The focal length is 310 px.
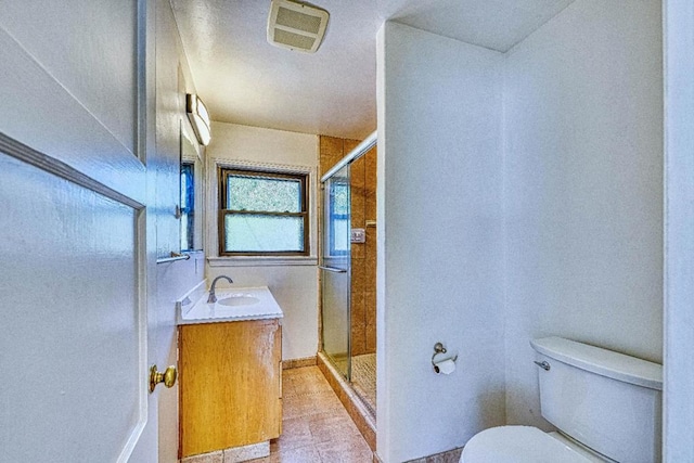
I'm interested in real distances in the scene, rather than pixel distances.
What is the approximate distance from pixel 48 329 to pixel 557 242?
1707 mm

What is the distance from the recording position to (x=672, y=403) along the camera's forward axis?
23.0 inches

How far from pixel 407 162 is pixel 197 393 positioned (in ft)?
5.38

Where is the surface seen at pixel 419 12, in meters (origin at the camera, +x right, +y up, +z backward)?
(0.34, 1.02, -1.45)

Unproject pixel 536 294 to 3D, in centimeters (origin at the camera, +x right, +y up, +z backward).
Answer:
(94, -31, -154)

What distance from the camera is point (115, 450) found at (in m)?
0.52

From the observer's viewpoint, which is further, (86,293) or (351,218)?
(351,218)

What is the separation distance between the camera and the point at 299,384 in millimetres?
2680

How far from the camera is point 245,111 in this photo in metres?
2.60

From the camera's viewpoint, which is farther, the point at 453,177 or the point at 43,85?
the point at 453,177

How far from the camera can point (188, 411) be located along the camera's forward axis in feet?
5.41

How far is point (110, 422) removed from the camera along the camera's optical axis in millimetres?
503

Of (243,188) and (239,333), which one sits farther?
(243,188)

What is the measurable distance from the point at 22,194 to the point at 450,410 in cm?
181

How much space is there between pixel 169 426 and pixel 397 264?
1.29 m

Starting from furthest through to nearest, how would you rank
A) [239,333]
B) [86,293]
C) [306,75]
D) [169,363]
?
1. [306,75]
2. [239,333]
3. [169,363]
4. [86,293]

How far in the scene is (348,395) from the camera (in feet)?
7.32

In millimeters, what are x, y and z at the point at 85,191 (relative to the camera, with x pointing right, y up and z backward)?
(-361, 55, -427)

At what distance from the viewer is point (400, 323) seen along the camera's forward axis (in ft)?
4.92

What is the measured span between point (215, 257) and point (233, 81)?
147cm

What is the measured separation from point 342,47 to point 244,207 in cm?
172

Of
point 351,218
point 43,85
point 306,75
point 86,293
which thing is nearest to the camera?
point 43,85

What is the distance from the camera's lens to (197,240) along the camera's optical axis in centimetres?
245
